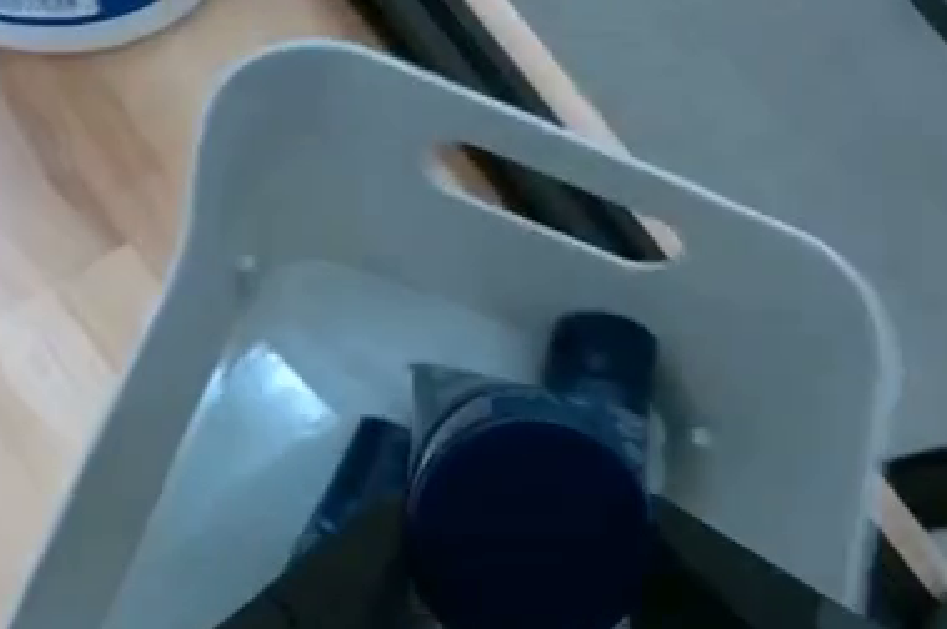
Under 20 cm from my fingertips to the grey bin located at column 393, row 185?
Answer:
yes
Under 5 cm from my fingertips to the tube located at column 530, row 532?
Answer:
yes
